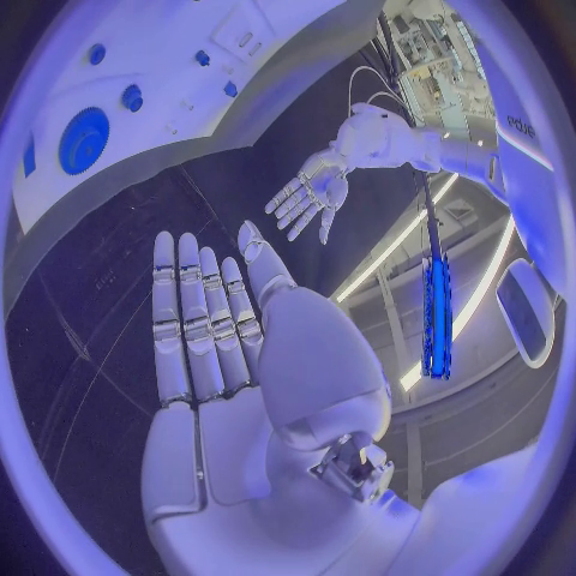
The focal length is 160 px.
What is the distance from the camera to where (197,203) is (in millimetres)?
780

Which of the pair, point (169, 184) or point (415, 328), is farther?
point (415, 328)

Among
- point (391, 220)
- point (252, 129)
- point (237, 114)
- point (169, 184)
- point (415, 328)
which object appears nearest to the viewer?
point (237, 114)

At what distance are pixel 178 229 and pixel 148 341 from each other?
44.3cm

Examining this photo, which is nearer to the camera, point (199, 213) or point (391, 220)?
point (199, 213)

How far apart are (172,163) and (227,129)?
185 millimetres

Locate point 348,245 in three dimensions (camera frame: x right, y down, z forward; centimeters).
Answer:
(50.6, -25.9, 116.0)

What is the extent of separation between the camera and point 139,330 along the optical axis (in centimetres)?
50.9

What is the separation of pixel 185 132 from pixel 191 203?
622 mm

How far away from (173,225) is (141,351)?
1.607 ft

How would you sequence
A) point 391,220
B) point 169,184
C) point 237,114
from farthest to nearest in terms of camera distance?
point 391,220, point 169,184, point 237,114

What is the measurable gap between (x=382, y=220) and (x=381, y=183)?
25.4cm

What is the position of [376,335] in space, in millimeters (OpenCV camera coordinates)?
(1655, 674, 2527)

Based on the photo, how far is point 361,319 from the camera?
8.973 feet

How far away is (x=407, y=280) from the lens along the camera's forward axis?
231.6 cm

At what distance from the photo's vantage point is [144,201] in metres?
0.557

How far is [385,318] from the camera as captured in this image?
2.442m

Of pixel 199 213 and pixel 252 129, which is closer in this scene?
pixel 252 129

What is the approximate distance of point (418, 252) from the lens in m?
2.308

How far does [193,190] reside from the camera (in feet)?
2.513

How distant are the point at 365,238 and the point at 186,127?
1.273m

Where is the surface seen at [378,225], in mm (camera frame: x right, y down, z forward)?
(795, -415, 1161)

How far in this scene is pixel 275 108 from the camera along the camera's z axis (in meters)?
0.469
